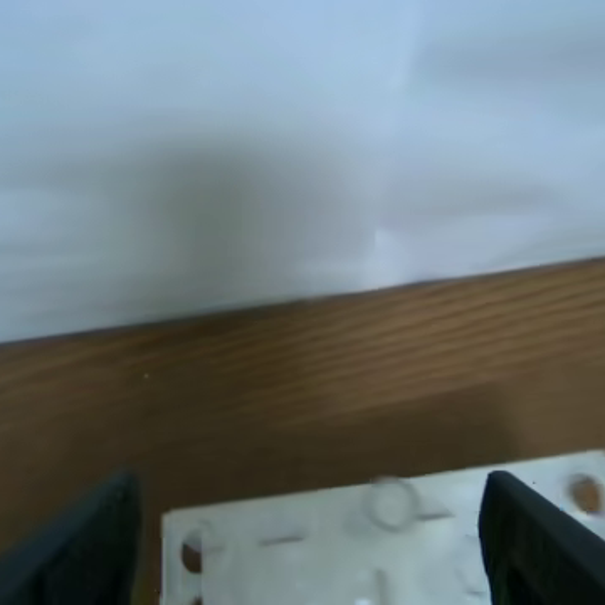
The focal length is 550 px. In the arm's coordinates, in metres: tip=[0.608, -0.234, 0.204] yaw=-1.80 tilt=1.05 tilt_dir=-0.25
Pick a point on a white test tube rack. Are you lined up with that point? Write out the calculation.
White test tube rack: pixel (283, 541)
Where the gripper would land, going straight down: (308, 584)
Offset right in the image ≈ -0.010 m
Offset up in the image ≈ 0.013 m
Image right, in the arm's axes = (cos(yaw), sin(yaw)) = (cos(-1.80), sin(-1.80)) = (-0.227, -0.974)
Image up, in the arm's axes = (-sin(yaw), cos(yaw)) = (0.974, -0.227)
Move = offset right × image right + offset up × image up = -0.010 × (-0.227, -0.974) + 0.013 × (0.974, -0.227) = (0.015, 0.007) m
Target = tip + move = (0.608, -0.234) + (0.015, 0.007) = (0.623, -0.227) m
Distance to move = √(0.015² + 0.007²) = 0.017 m
Lined up (within 0.02 m)? 0.017 < 0.02, so yes
